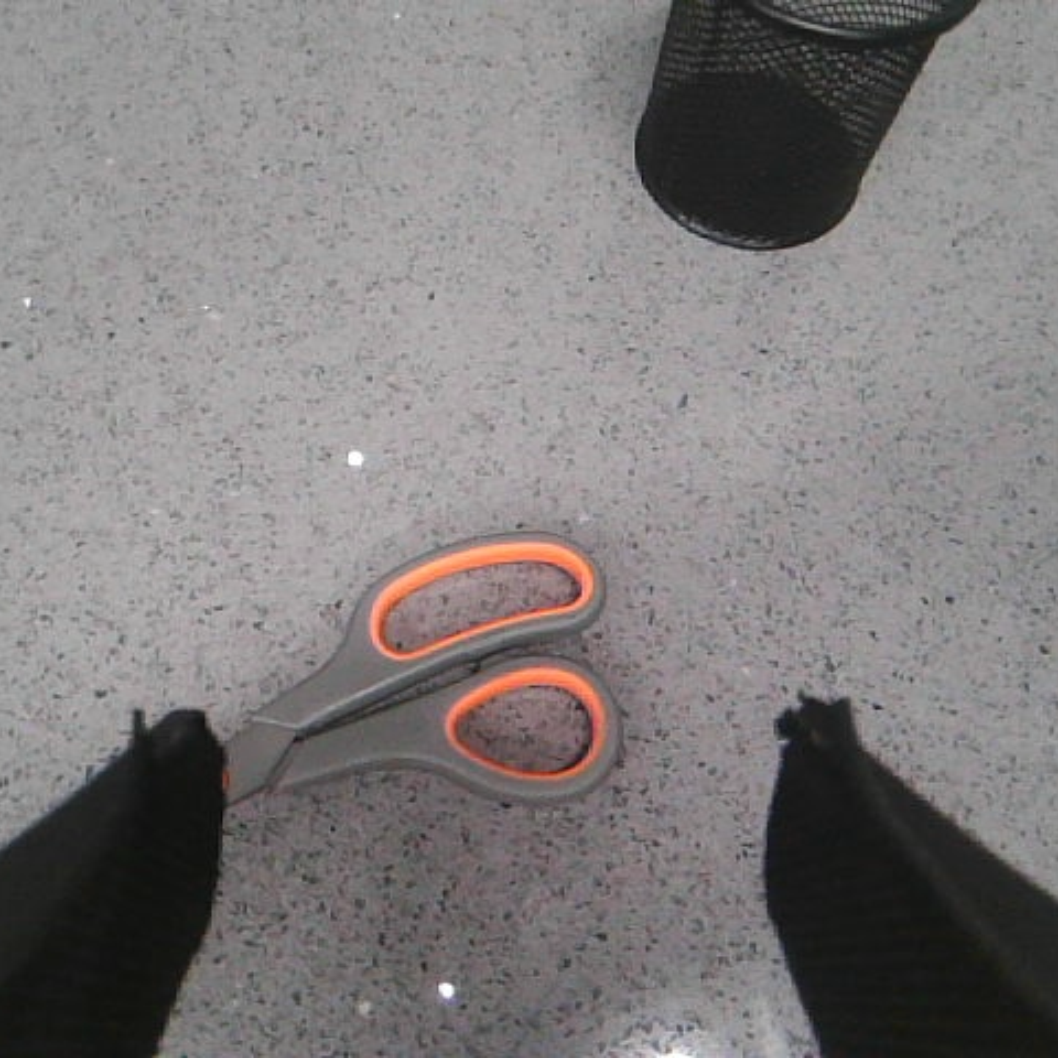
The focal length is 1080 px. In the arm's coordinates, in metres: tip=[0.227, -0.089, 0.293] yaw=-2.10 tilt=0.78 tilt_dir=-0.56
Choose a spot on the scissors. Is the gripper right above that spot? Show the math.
Scissors: at (344, 721)
Going straight down, the gripper lands at: (455, 898)
Offset right in the picture ≈ -0.032 m
Offset up in the picture ≈ 0.044 m
Picture right, in the arm's axes = (cos(yaw), sin(yaw)) = (cos(-2.10), sin(-2.10)) = (-0.505, -0.863)
Picture up, in the arm's axes = (-sin(yaw), cos(yaw)) = (0.863, -0.505)
Move = offset right × picture right + offset up × picture up = -0.032 × (-0.505, -0.863) + 0.044 × (0.863, -0.505) = (0.054, 0.005) m
Goal = tip + move = (0.227, -0.089) + (0.054, 0.005) = (0.281, -0.084) m
Distance to move = √(0.054² + 0.005²) = 0.054 m
Lined up (within 0.02 m)? 0.054 ≥ 0.02, so no
